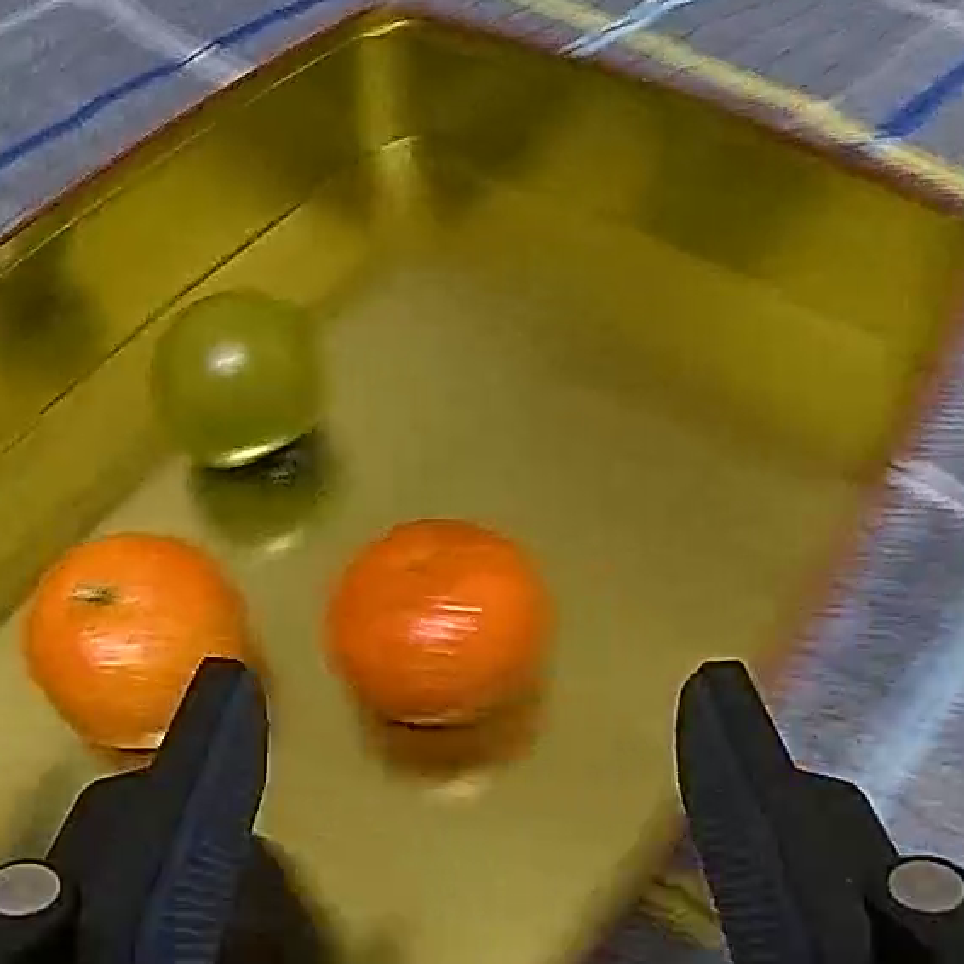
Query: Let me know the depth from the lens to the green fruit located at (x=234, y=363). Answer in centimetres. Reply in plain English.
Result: Along the camera's viewing axis, the green fruit located at (x=234, y=363) is 20.7 cm out.
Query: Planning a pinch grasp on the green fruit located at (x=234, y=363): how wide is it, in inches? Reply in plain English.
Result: To fit around the green fruit located at (x=234, y=363), the fingers should spread 1.4 in.
